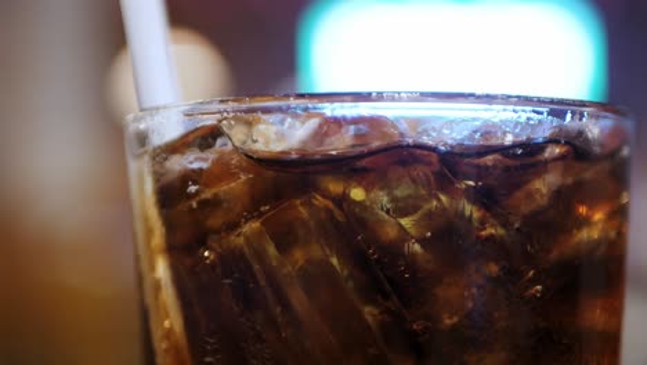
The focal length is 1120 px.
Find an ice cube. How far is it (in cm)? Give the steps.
Pixel: (308, 132)
Edge pixels: (223, 127), (400, 133)
Size in pixels = sqrt((400 - 223)^2 + (133 - 127)^2) = 177 px
Physical size: about 2.8 cm
Distance from the camera = focal length * physical size / size in pixels = 1120 * 2.8 / 177 = 17.7 cm
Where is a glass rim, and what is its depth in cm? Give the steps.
Pixel: (382, 100)
Edge pixels: (125, 120), (622, 108)
Size in pixels = sqrt((622 - 125)^2 + (120 - 108)^2) = 497 px
Physical size: about 8.0 cm
Distance from the camera = focal length * physical size / size in pixels = 1120 * 8.0 / 497 = 18.0 cm
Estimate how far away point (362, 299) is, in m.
0.178
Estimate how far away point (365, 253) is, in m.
0.178
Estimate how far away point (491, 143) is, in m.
0.181
